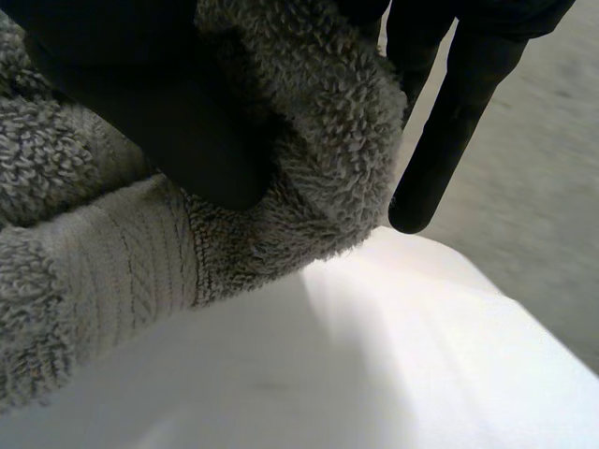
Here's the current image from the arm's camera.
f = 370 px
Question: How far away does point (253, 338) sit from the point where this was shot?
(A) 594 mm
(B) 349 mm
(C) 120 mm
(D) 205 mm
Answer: (D) 205 mm

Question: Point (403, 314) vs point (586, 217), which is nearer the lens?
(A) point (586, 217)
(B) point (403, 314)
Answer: (B) point (403, 314)

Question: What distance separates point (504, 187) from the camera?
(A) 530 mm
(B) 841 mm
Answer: (A) 530 mm

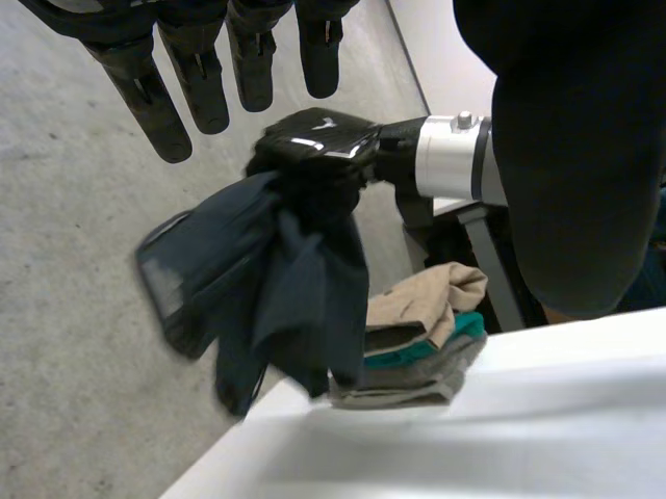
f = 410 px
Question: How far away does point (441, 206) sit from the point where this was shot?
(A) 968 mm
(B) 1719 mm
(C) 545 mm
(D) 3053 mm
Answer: (B) 1719 mm

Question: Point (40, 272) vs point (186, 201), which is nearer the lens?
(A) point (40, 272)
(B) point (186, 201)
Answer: (A) point (40, 272)

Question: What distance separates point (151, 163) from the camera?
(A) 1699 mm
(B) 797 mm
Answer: (B) 797 mm

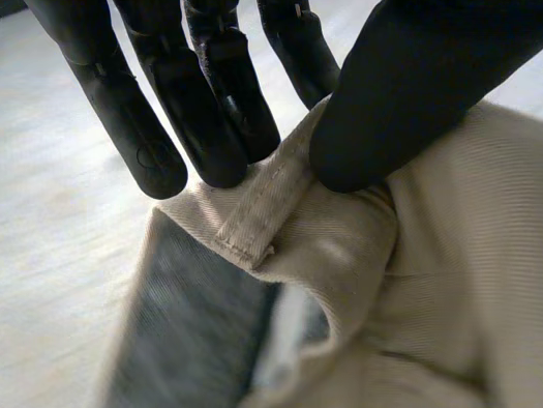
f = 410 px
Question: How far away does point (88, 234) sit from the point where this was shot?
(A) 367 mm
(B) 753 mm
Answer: (B) 753 mm

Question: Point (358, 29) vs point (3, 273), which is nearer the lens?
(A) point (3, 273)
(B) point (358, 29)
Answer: (A) point (3, 273)

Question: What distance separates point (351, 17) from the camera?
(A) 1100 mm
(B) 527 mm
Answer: (A) 1100 mm

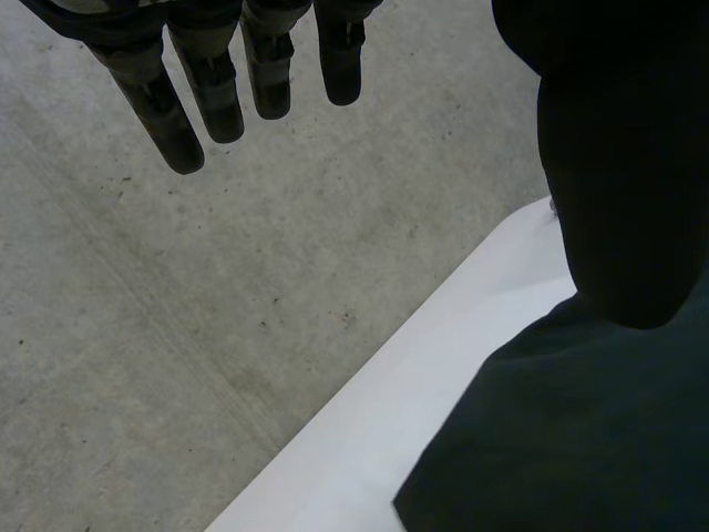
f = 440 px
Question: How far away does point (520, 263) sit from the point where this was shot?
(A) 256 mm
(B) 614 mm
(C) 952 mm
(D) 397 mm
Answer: (B) 614 mm

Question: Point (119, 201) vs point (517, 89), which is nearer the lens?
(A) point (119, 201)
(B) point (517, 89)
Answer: (A) point (119, 201)

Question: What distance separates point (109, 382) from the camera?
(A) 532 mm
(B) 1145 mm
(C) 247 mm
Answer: (A) 532 mm

